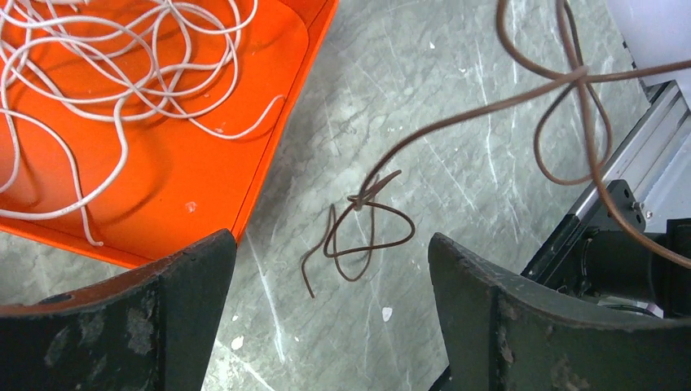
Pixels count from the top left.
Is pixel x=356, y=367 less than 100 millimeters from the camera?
no
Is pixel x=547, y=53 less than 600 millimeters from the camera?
yes
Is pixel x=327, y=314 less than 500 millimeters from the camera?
yes
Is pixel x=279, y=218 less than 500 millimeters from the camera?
yes
